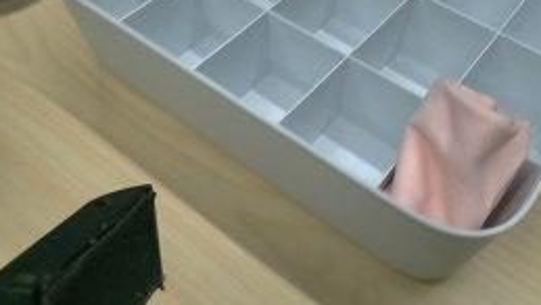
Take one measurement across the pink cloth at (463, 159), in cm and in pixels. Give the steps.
Physical size ≈ 5.4 cm
Endpoints: (408, 129), (509, 184)
Apparent size = sqrt((509 - 408)^2 + (184 - 129)^2) = 115 px
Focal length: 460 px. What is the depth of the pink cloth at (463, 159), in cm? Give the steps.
Depth = focal length * physical size / apparent size = 460 * 5.4 / 115 = 21.6 cm
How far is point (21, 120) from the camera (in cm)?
29.8
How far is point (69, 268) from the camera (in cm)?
6.1
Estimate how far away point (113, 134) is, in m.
0.296
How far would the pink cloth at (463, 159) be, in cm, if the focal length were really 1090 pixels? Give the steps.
Depth = focal length * physical size / apparent size = 1090 * 5.4 / 115 = 51.2 cm
